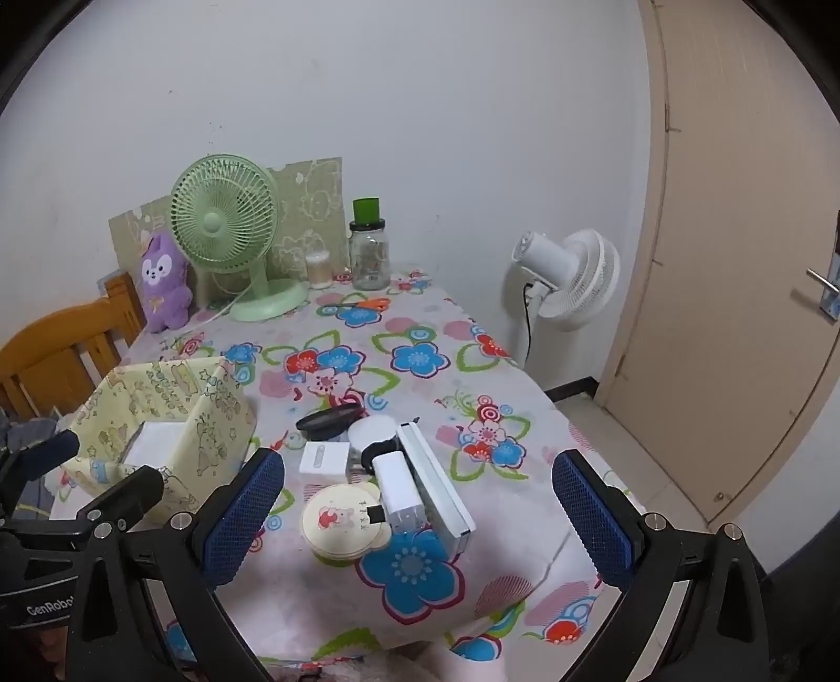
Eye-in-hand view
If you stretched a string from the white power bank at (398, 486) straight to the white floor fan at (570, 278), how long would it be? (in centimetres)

69 centimetres

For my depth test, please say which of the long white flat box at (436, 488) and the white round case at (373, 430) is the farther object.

the white round case

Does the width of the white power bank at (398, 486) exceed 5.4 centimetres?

no

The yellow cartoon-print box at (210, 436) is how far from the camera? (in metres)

0.24 metres

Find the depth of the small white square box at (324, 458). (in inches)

11 inches

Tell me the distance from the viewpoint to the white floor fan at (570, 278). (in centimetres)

72 centimetres

